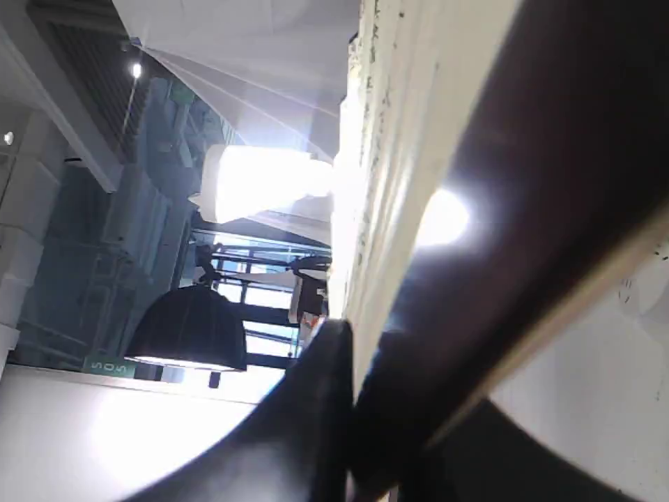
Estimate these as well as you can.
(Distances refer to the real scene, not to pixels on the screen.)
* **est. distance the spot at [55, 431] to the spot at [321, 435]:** 4.71 m.
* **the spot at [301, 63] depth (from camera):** 2.00 m.
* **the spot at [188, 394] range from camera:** 4.58 m.
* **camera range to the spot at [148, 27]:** 1.98 m.
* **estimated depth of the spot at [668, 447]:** 0.51 m.
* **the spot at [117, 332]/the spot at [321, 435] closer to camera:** The spot at [321, 435].
